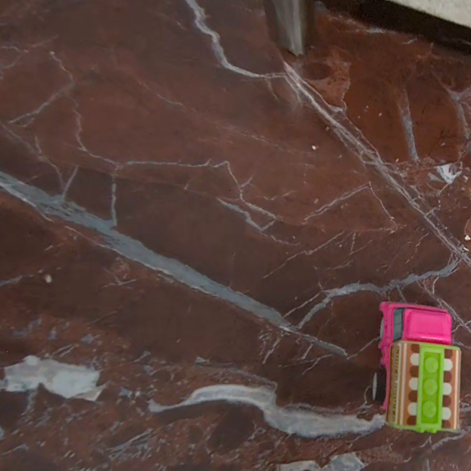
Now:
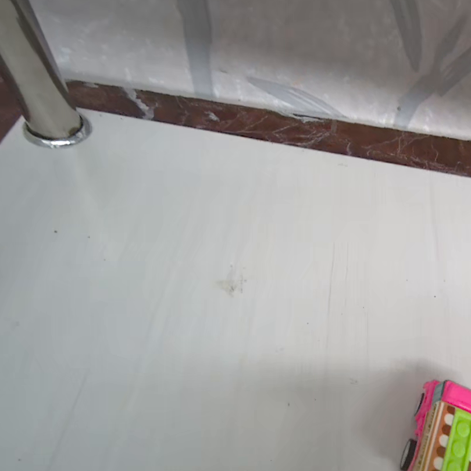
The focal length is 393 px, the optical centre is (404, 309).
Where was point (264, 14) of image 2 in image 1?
out of view
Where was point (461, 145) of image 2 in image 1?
out of view
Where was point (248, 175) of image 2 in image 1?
out of view
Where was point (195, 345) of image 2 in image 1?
out of view
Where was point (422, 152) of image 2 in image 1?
out of view
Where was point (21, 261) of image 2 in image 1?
out of view
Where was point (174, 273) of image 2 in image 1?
out of view
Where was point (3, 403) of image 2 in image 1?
out of view
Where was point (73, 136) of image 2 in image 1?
out of view
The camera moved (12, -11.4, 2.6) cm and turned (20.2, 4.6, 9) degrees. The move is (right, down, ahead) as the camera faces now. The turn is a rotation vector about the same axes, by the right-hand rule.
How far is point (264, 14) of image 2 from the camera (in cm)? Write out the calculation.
Same point in image 1: out of view, so can't triangulate
Depth by eye ≈ 35.1 cm
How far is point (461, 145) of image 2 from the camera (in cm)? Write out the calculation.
Same point in image 1: out of view, so can't triangulate
Depth by eye ≈ 41.8 cm
